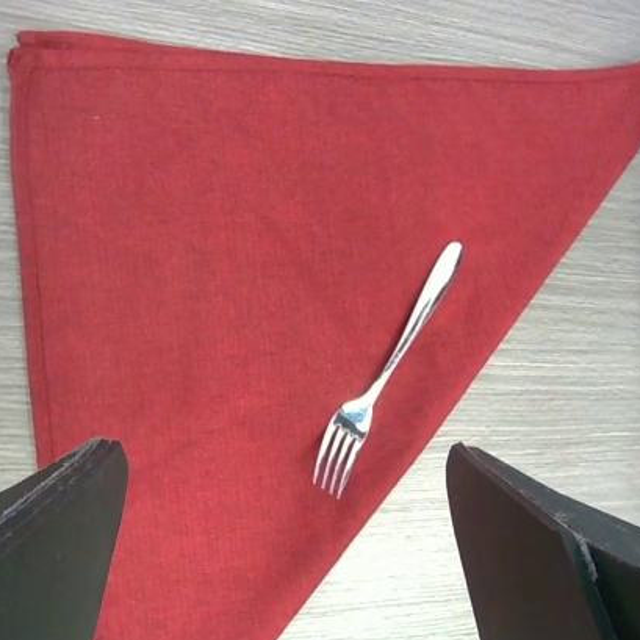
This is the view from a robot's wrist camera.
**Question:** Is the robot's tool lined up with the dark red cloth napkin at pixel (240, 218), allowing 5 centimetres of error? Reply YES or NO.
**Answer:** NO

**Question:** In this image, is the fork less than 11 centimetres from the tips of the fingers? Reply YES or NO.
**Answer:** NO

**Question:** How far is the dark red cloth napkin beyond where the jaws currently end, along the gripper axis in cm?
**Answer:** Counting only the direction the gripper points, the dark red cloth napkin is ahead of the jaw tips by 23.7 centimetres.

